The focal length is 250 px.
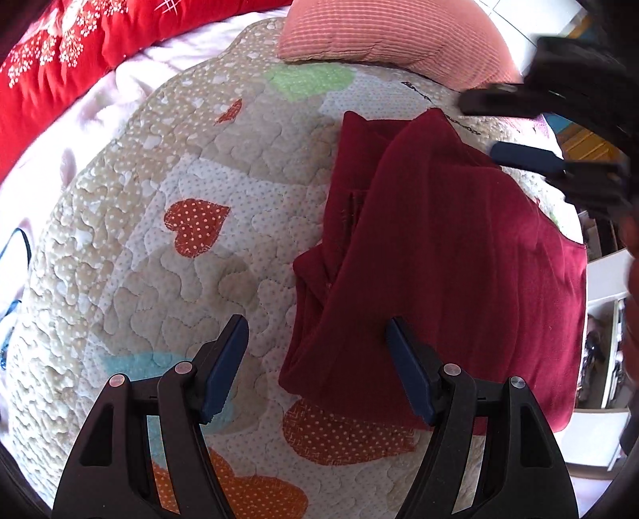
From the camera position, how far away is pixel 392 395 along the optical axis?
0.10m

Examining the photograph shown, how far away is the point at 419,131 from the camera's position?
136 mm

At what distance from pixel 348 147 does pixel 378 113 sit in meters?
0.07

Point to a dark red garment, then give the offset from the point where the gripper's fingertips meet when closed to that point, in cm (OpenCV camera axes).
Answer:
(439, 260), offset (7.0, -3.6, -0.3)

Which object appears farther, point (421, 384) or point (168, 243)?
point (168, 243)

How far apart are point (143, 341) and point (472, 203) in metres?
0.22

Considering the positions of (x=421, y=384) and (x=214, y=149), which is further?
(x=214, y=149)

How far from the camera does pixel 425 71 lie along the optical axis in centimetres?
20.1

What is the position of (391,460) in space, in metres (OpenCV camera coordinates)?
(0.046, 0.124, 0.111)

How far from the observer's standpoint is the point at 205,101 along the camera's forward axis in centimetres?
15.4

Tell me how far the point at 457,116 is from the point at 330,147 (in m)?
0.17

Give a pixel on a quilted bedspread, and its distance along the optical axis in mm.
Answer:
(160, 260), 120 mm

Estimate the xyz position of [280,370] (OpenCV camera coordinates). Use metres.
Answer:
(-0.019, 0.057, 0.119)

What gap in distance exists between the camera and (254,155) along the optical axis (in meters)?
0.15

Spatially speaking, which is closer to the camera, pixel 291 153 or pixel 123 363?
pixel 123 363

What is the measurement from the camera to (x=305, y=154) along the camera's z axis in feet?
0.52

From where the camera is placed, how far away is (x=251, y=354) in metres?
0.12

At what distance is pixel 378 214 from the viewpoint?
0.12m

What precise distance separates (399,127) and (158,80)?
9.05 inches
